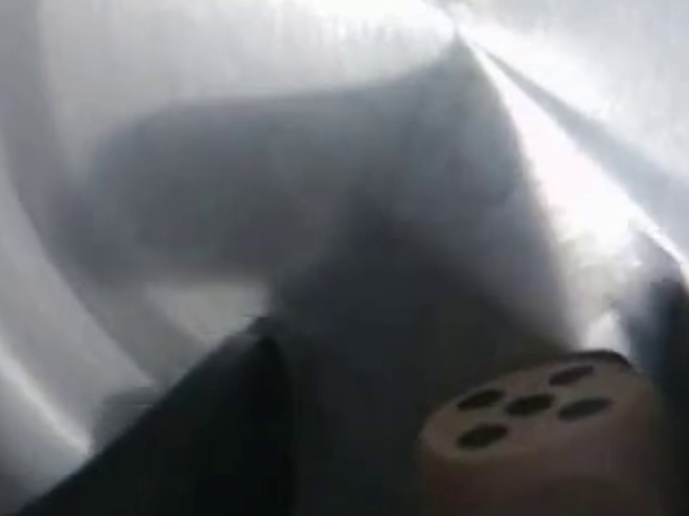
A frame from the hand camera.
Operator: Is point <351, 278> farther from the camera than point <604, 449>? Yes or no?
Robot: yes
Operator: Find the distance between point <235, 346> and the camera. [meters]
Robot: 0.113 m
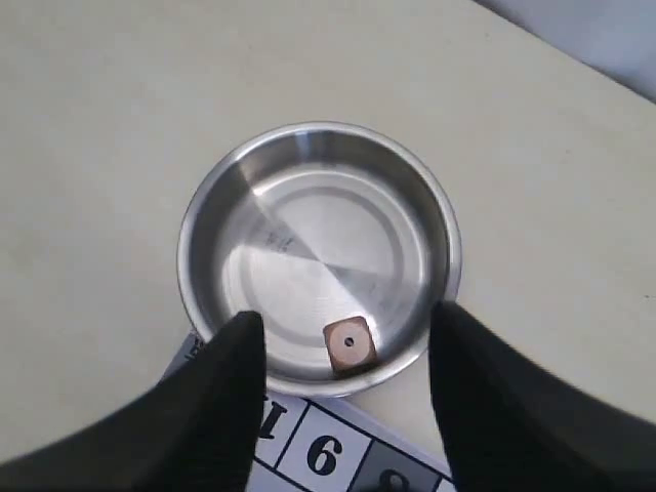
Operator: Is point <44, 33> farther from the camera than point <83, 281>? Yes or no?
Robot: yes
Operator: Find the distance between point <31, 289> and the camera. [meters]
Robot: 0.359 m
